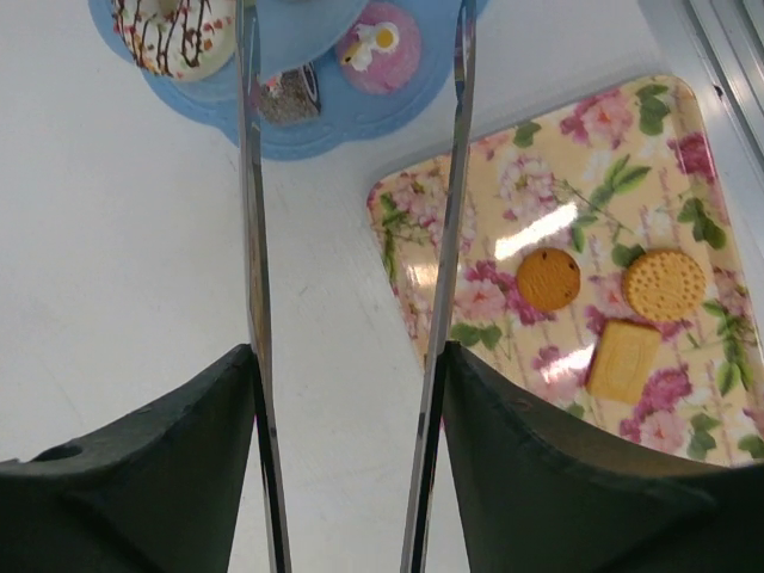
(1) For the floral tray at (592, 179) to reach the biscuit at (547, 271), which vertical direction in the image does it need to move?
Solution: down
(2) From the wrist camera's view, toward which side should the biscuit at (547, 271) be moved to get in line with the gripper?
Solution: left
(3) Assuming the camera doesn't move, which way should the floral tray at (592, 179) be pushed sideways so it sits in the horizontal centre of the image?
Solution: left
